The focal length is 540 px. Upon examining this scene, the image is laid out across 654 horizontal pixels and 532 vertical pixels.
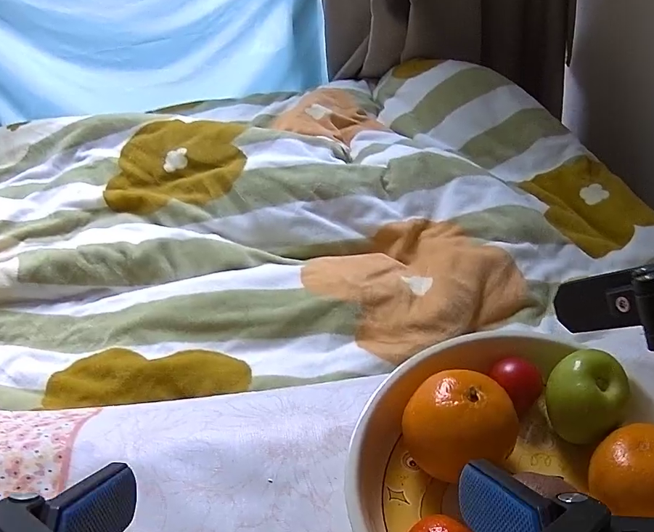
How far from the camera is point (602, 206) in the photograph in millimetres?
772

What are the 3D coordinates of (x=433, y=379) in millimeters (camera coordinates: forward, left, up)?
(275, -56, -58)

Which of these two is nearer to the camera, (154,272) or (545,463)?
(545,463)

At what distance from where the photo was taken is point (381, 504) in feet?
0.853

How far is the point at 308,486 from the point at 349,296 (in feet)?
1.227

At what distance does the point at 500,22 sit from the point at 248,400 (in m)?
1.195

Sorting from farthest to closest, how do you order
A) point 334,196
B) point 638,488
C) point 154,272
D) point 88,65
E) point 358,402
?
1. point 88,65
2. point 334,196
3. point 154,272
4. point 358,402
5. point 638,488

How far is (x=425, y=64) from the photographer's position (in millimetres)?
1088

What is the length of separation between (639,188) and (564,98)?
14.18 inches

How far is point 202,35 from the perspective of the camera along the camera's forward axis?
130.5cm

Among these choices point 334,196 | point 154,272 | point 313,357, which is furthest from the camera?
point 334,196

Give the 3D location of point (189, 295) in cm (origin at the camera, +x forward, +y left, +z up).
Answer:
(66.3, 17.1, -3.5)

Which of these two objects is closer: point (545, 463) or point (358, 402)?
point (545, 463)

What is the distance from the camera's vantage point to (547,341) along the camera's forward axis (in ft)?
1.026

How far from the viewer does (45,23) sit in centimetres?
119.0

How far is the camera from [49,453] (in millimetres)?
298

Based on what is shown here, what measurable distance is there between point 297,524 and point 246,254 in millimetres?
509

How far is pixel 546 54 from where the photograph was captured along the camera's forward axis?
48.15 inches

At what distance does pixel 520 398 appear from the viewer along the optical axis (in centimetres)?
29.5

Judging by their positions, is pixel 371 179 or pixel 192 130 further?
pixel 192 130

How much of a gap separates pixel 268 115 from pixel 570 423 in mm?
965

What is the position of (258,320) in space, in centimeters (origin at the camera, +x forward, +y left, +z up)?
(62.5, 8.0, -6.3)

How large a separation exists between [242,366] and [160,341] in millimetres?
118
